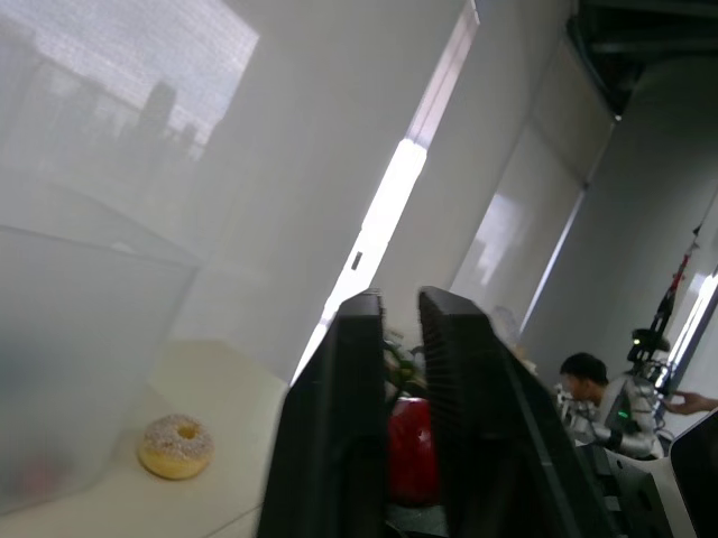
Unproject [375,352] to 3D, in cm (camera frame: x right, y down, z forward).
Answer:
(0.2, 1.3, 6.9)

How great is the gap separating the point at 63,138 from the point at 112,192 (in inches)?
4.30

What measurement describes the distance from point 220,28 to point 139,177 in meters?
0.30

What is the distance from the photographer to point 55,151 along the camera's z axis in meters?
0.64

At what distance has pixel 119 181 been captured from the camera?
2.404 ft

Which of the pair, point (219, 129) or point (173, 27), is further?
point (219, 129)

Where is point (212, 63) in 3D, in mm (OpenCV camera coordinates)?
(-268, -373, 799)

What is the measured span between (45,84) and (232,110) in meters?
0.32

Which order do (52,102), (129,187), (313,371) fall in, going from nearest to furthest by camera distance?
(313,371) → (52,102) → (129,187)

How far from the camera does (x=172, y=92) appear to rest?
2.494ft

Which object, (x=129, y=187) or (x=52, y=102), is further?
(x=129, y=187)

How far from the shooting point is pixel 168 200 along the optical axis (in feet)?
2.70

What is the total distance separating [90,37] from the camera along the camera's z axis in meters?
0.63

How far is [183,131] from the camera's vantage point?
2.630 feet

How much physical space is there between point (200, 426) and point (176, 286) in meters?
0.20

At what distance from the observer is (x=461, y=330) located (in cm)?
7.3

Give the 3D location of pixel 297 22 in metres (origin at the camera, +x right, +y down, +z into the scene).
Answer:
(-0.127, -0.507, 0.906)

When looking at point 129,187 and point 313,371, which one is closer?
point 313,371

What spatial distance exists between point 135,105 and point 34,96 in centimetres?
14.4

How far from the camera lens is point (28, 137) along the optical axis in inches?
23.85

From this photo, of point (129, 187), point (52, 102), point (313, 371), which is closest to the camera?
point (313, 371)

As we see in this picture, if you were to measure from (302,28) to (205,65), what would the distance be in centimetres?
24.4

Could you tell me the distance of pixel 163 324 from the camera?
15.45 inches
